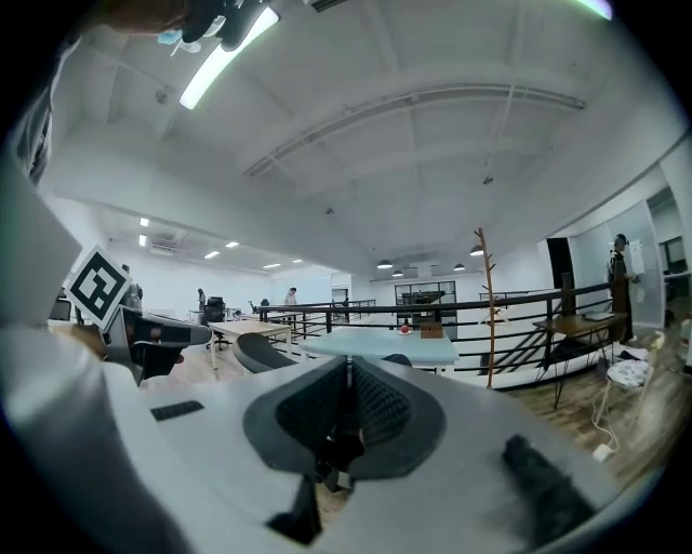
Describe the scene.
A wide fisheye view shows a bright, white-walled indoor space with tables, chairs and a dark railing. A branching wooden stand is near the railing, and a few people are in the background. A gripper with dark textured fingers is in the foreground, and a black-and-white square marker is at the left.

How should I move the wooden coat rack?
Grip its trunk and keep it upright.

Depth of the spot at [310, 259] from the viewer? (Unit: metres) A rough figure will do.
4.4 m.

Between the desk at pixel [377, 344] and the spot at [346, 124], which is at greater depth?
The spot at [346, 124].

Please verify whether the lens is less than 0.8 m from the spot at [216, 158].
No.

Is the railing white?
No, it's dark.

